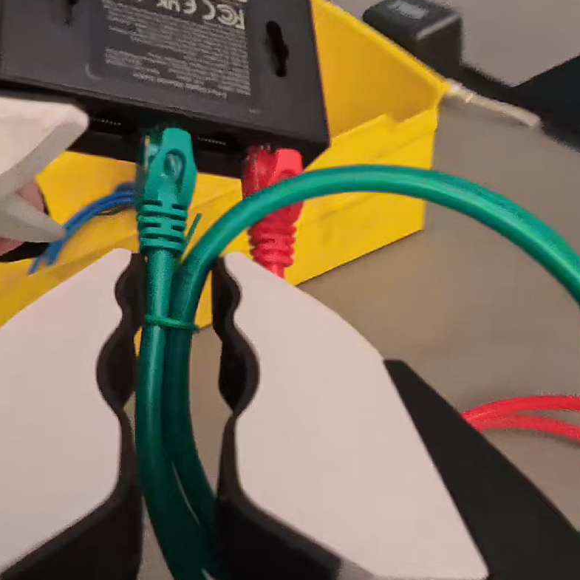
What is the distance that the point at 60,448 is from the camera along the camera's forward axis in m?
0.075

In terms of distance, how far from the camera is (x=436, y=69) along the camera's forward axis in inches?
18.98

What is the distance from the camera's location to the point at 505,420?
0.304 m

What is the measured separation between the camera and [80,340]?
3.70 inches

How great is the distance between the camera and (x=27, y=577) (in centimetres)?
6.1

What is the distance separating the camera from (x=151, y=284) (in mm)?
127

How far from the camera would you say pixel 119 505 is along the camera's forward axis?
69 millimetres
